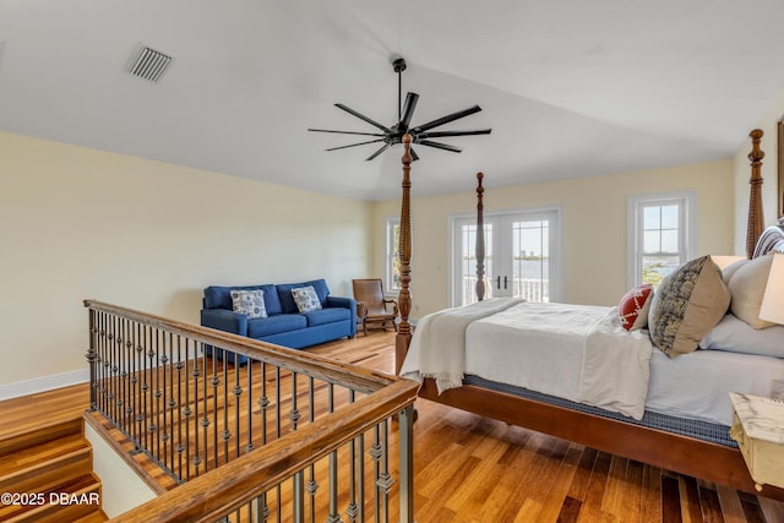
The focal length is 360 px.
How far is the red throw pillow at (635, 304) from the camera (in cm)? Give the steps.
Endpoints: (638, 285), (629, 331)
True span ~ 28.3 cm
Span in the image = sqrt((638 - 629)**2 + (331 - 285)**2) = 47 px
Depth = focal length * true span / span in the image = 360 * 28.3 / 47 = 216.8 cm
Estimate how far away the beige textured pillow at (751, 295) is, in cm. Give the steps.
Endpoints: (756, 257), (758, 329)
True span ~ 34.9 cm
Span in the image = sqrt((758 - 756)**2 + (329 - 257)**2) = 72 px
Depth = focal length * true span / span in the image = 360 * 34.9 / 72 = 174.5 cm
